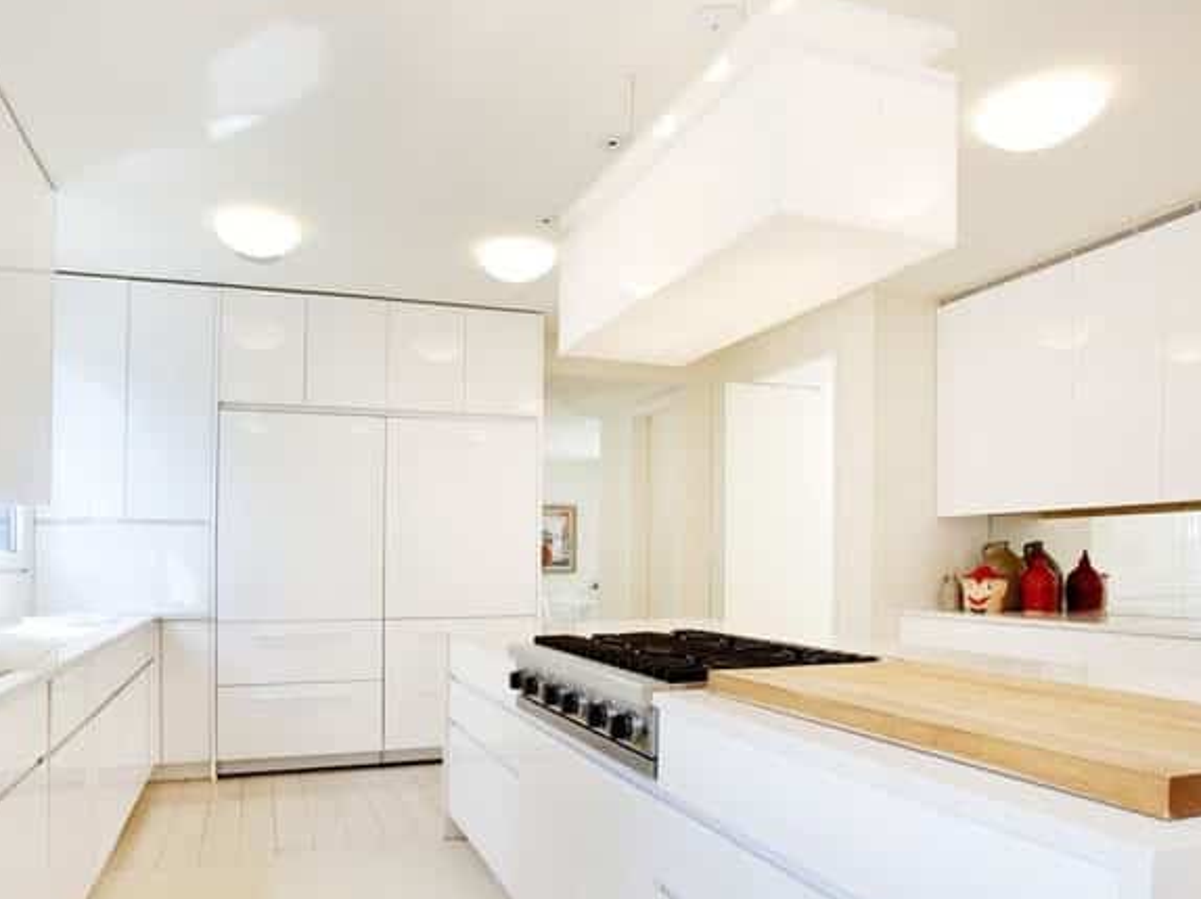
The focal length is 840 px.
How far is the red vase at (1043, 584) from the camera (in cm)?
400.4
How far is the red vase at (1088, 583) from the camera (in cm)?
388.5
